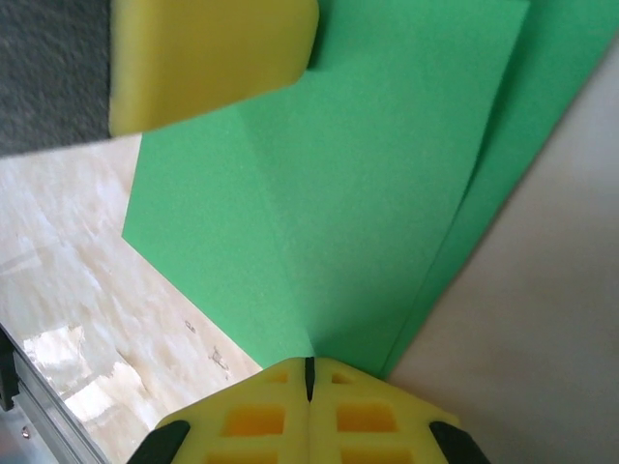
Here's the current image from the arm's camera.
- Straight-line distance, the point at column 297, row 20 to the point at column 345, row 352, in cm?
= 6.8
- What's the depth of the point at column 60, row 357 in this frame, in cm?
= 21.7
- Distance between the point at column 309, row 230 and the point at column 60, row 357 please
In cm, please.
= 20.7
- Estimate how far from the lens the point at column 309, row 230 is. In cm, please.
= 8.5
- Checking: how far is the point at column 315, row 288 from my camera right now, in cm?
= 8.8
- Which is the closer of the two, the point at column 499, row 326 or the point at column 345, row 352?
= point at column 499, row 326
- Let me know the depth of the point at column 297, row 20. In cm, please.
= 6.4
